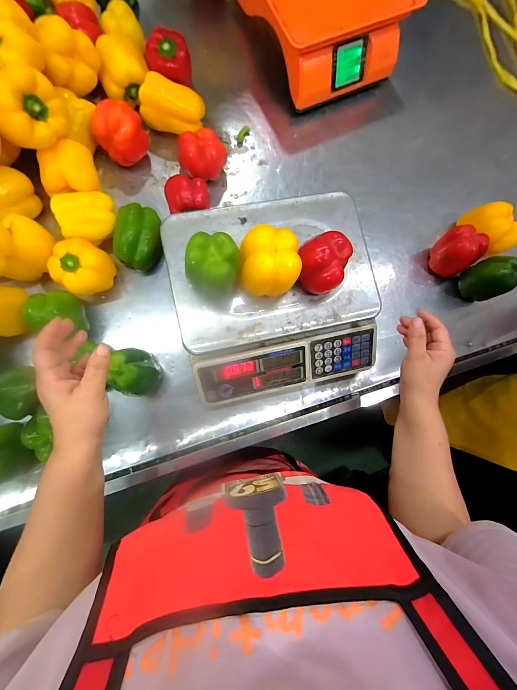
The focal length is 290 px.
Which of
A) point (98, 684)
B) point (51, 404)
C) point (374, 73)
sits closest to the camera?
point (98, 684)

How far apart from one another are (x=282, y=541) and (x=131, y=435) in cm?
37.7

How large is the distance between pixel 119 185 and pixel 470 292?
706 mm

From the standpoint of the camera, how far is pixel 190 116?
1.717ft

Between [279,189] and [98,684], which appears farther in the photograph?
[279,189]

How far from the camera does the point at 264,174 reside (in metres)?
0.584

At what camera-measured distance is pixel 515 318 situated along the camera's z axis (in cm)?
61.6

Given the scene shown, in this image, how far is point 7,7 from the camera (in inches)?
15.59

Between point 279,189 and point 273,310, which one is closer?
point 273,310

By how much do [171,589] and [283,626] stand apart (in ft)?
0.253

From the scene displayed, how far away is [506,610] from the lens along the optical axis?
19.6 centimetres

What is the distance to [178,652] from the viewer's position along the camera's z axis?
0.556 feet

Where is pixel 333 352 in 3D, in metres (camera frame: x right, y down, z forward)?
(0.131, 0.014, 0.513)

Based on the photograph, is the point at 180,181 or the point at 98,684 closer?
the point at 98,684

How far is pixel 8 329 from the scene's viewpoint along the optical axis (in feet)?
1.534

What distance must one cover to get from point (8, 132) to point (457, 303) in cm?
82.3

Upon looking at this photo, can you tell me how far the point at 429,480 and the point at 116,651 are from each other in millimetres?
376

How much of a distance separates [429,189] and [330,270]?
0.399 metres

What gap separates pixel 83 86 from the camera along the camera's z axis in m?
0.486

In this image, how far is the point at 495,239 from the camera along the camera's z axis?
54.0 centimetres

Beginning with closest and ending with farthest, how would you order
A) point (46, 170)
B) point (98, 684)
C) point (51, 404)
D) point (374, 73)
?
point (98, 684) < point (51, 404) < point (46, 170) < point (374, 73)

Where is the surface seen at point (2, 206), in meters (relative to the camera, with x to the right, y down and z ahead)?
(-0.401, -0.216, 0.459)

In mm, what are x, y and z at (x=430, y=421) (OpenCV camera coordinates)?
(231, 102, 394)
